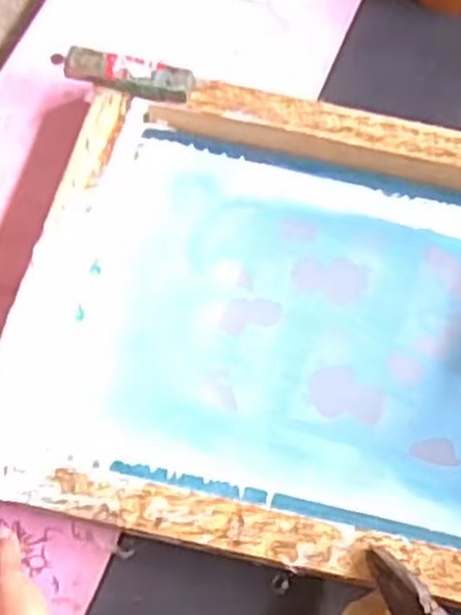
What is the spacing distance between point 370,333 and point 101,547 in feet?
0.851

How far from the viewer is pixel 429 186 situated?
2.261 ft

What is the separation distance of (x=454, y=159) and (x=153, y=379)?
0.997 feet

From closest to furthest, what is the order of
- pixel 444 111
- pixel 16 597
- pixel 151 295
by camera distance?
pixel 16 597 < pixel 151 295 < pixel 444 111

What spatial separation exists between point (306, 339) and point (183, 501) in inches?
6.53

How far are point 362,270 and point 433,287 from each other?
0.059 meters

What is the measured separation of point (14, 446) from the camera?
1.900ft

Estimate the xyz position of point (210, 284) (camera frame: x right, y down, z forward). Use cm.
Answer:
(-1.6, -1.9, 65.8)

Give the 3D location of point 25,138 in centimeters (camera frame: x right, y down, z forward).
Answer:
(-17.5, -14.4, 71.4)

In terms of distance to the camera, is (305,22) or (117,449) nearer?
(117,449)

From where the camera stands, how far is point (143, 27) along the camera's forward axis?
2.470 feet

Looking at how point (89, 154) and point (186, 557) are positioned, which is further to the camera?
point (89, 154)

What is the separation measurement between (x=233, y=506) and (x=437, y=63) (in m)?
0.448

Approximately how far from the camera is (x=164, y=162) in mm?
696

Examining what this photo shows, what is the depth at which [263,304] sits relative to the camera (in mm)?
655

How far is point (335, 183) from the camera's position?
703 mm

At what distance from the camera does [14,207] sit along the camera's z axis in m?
0.684

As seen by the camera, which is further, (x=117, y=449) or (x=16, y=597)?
(x=117, y=449)

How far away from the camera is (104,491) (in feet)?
1.855

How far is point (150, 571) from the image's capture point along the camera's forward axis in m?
0.584

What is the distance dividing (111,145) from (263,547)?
0.339m

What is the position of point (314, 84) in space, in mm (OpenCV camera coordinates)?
(75, -199, 733)

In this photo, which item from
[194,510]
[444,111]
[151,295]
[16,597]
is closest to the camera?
[16,597]
